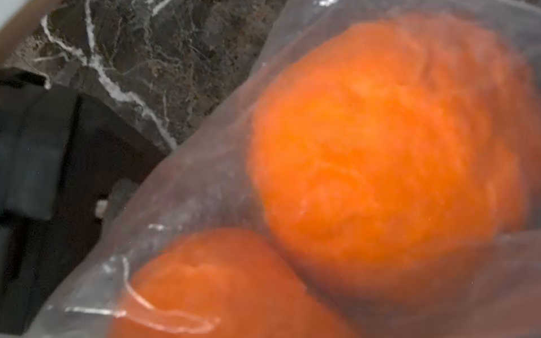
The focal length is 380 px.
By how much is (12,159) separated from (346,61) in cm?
9.0

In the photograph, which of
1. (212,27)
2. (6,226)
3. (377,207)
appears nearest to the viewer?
(6,226)

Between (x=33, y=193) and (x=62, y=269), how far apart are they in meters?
0.034

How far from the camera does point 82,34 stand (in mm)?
270

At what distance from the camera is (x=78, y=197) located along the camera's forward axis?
94 mm

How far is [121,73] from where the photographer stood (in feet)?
0.771

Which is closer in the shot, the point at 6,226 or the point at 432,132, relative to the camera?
the point at 6,226

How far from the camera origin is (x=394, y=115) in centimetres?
10.6

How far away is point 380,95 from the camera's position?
108 millimetres

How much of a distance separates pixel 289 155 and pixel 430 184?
3.5 cm

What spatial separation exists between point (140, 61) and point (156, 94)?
1.36 inches

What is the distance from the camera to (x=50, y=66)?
0.262 m

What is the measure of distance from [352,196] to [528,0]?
0.461 feet

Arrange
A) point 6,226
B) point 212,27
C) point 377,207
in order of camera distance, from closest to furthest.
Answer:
1. point 6,226
2. point 377,207
3. point 212,27

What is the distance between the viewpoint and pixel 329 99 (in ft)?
0.365

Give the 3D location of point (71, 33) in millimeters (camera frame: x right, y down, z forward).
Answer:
(-156, -99, 275)

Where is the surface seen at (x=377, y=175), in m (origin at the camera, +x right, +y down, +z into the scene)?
(0.026, 0.002, 0.103)

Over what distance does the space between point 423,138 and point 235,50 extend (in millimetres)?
139

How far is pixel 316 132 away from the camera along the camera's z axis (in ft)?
0.357

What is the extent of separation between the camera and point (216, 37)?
22.8cm

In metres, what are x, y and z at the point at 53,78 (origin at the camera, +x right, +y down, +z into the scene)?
(-0.158, -0.061, 0.253)
